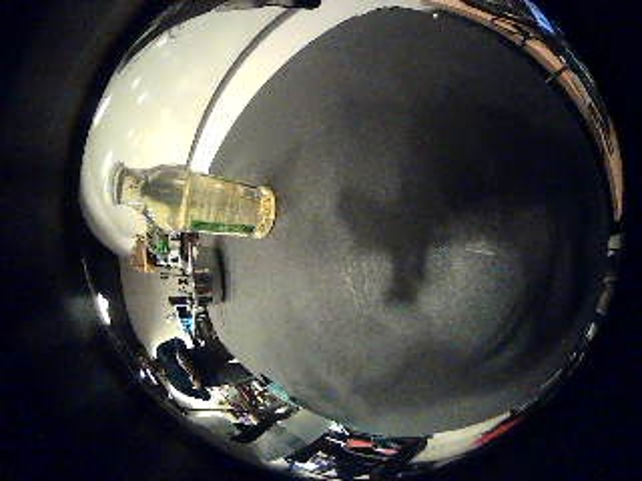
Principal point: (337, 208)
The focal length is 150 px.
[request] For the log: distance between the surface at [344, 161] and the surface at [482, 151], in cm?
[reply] 12.3 centimeters.
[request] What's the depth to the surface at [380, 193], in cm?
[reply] 12.4 centimeters.
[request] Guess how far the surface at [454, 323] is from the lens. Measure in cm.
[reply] 7.5 centimeters.
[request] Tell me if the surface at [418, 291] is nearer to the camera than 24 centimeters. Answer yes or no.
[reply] Yes.
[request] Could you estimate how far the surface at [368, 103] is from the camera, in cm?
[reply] 14.9 centimeters.
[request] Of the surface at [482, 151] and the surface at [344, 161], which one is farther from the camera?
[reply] The surface at [344, 161].
